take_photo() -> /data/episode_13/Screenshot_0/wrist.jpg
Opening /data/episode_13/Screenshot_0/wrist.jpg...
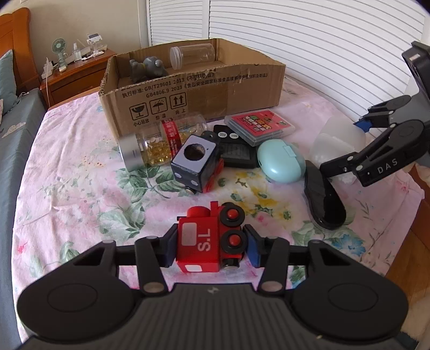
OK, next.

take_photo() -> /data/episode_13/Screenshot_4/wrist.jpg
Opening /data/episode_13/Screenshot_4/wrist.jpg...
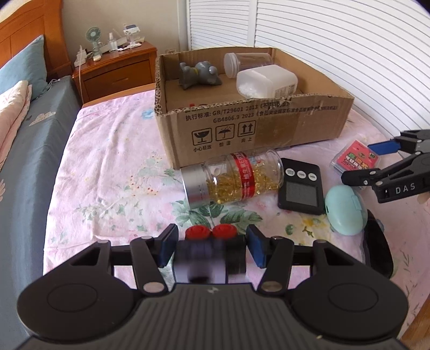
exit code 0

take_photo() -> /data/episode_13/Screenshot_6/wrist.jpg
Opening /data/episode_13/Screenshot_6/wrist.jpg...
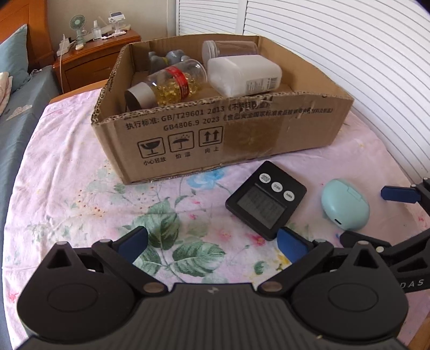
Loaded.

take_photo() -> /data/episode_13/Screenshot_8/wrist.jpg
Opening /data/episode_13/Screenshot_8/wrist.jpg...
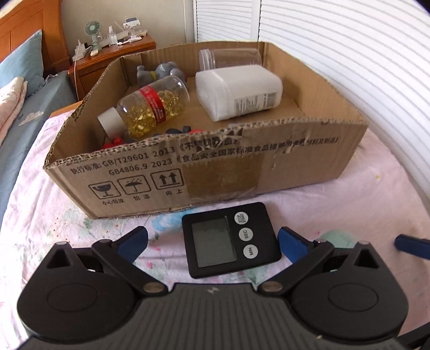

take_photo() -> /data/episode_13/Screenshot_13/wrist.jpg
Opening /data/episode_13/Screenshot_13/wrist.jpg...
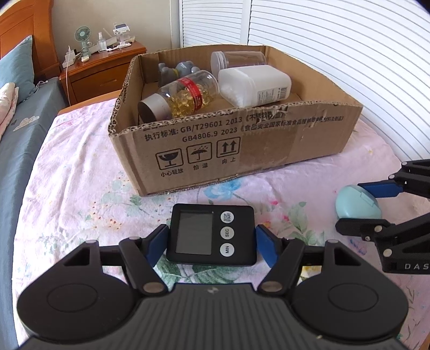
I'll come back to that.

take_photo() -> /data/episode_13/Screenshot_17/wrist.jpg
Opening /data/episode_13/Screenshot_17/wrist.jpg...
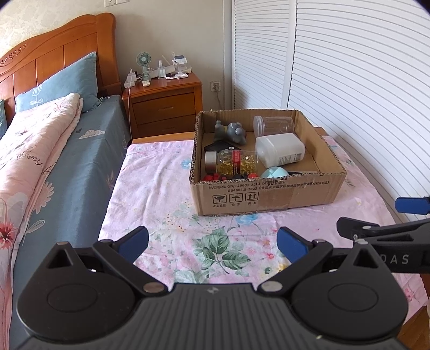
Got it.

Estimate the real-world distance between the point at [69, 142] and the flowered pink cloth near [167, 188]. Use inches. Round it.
The distance from the point at [69, 142] to the flowered pink cloth near [167, 188] is 26 in.
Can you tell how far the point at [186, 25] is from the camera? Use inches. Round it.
Relative to the camera, the point at [186, 25] sits at a depth of 43 in.
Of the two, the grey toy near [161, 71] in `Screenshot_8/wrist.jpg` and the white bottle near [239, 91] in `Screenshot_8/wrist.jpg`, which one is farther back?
Checking the grey toy near [161, 71] in `Screenshot_8/wrist.jpg` against the white bottle near [239, 91] in `Screenshot_8/wrist.jpg`, the farther from the camera turns out to be the grey toy.
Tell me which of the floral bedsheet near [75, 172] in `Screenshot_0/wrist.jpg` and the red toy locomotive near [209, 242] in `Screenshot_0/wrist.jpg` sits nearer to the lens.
In the depth comparison of the floral bedsheet near [75, 172] in `Screenshot_0/wrist.jpg` and the red toy locomotive near [209, 242] in `Screenshot_0/wrist.jpg`, the closer one is the red toy locomotive.
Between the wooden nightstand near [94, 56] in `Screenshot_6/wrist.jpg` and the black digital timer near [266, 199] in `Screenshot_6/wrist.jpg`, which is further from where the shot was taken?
For the black digital timer near [266, 199] in `Screenshot_6/wrist.jpg` versus the wooden nightstand near [94, 56] in `Screenshot_6/wrist.jpg`, the deeper object is the wooden nightstand.
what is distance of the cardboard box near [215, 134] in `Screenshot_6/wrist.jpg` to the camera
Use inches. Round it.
The estimated depth of the cardboard box near [215, 134] in `Screenshot_6/wrist.jpg` from the camera is 6 in.
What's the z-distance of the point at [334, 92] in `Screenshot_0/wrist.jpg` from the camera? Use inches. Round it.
The distance between the lens and the point at [334, 92] in `Screenshot_0/wrist.jpg` is 17 in.
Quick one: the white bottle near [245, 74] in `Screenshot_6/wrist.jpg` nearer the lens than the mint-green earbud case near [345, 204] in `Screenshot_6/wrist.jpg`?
no
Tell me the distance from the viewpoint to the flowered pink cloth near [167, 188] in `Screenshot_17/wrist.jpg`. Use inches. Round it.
The z-distance from the camera to the flowered pink cloth near [167, 188] in `Screenshot_17/wrist.jpg` is 15 in.
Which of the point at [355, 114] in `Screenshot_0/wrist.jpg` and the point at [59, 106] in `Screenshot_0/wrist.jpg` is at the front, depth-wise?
From the camera's viewpoint, the closer of the point at [355, 114] in `Screenshot_0/wrist.jpg` and the point at [59, 106] in `Screenshot_0/wrist.jpg` is the point at [59, 106] in `Screenshot_0/wrist.jpg`.
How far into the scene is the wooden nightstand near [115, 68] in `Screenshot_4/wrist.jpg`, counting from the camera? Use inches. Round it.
The range from the camera to the wooden nightstand near [115, 68] in `Screenshot_4/wrist.jpg` is 33 in.
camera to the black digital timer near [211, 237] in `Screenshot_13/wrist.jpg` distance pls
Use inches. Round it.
The range from the camera to the black digital timer near [211, 237] in `Screenshot_13/wrist.jpg` is 6 in.
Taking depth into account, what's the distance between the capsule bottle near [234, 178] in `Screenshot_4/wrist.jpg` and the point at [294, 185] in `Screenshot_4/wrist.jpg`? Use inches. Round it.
The segment joining the capsule bottle near [234, 178] in `Screenshot_4/wrist.jpg` and the point at [294, 185] in `Screenshot_4/wrist.jpg` has a length of 3 in.
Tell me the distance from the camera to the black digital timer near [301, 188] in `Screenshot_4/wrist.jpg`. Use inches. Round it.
From where the picture was taken, the black digital timer near [301, 188] in `Screenshot_4/wrist.jpg` is about 8 in away.
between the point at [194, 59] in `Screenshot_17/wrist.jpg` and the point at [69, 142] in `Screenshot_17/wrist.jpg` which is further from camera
Measured from the camera, the farther of the point at [194, 59] in `Screenshot_17/wrist.jpg` and the point at [69, 142] in `Screenshot_17/wrist.jpg` is the point at [194, 59] in `Screenshot_17/wrist.jpg`.
